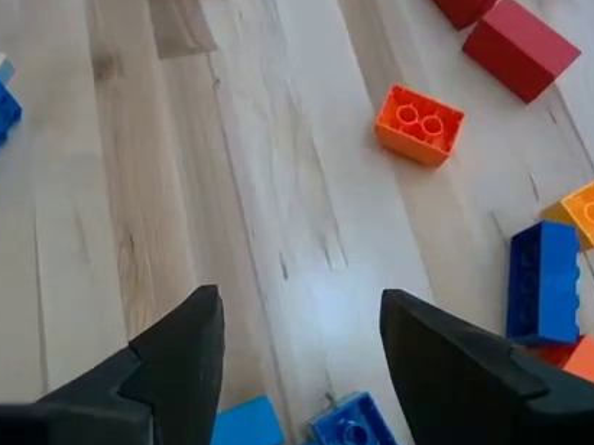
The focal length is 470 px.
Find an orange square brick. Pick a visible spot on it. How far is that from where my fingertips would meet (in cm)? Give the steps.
Where the fingertips would meet: at (308, 305), depth ≈ 10.9 cm
Orange square brick: at (416, 123), depth ≈ 28.5 cm
Ahead = object depth - fingertip depth = 28.5 - 10.9 = 17.6 cm
Right of the fingertips ≈ 8.3 cm
Down from the fingertips ≈ -8.0 cm
Distance = √(ahead² + right² + down²) = √(17.6² + 8.3² + (-8.0)²) = 21.0 cm
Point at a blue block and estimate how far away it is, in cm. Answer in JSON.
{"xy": [545, 282], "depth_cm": 24.6}
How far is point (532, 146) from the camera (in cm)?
30.6
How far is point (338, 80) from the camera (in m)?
0.316
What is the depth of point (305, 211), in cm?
28.6
